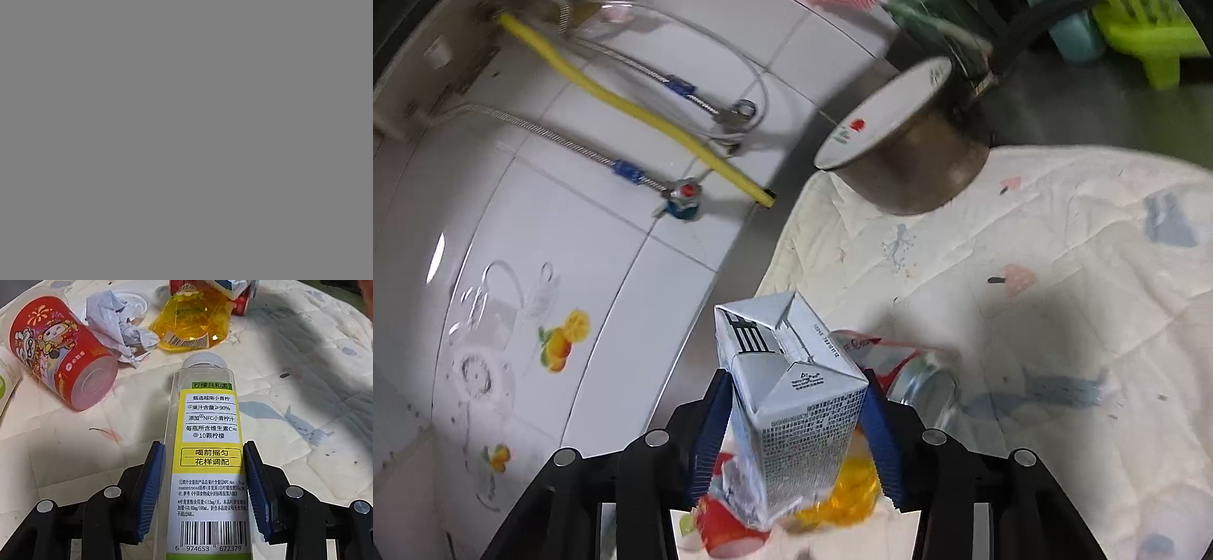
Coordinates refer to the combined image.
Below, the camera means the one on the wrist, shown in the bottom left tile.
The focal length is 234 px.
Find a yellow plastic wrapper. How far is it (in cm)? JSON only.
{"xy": [194, 325], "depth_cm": 23.5}
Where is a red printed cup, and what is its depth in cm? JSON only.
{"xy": [61, 355], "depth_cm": 15.7}
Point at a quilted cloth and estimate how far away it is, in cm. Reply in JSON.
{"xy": [316, 355], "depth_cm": 27.1}
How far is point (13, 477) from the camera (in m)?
0.137
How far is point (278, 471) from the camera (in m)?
0.092
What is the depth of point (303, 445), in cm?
18.7
